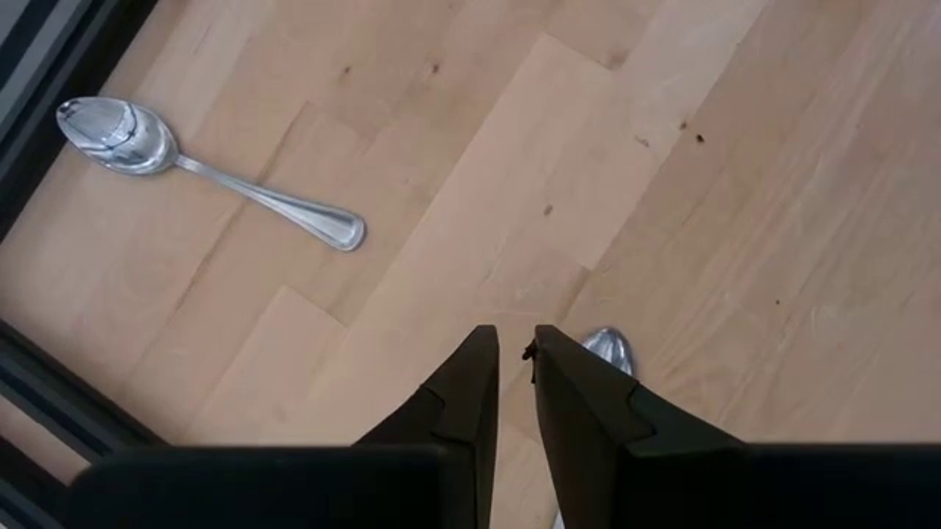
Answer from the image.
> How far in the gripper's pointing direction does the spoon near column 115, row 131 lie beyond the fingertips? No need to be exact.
17 centimetres
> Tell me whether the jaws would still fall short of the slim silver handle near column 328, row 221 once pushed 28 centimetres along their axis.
No
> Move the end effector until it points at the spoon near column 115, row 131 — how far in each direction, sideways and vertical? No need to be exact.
Left 21 centimetres, then up 4 centimetres
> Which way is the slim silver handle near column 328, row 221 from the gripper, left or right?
Left
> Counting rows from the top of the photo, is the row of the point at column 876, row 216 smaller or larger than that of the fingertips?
Smaller
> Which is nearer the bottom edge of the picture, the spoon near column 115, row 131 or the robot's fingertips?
The robot's fingertips
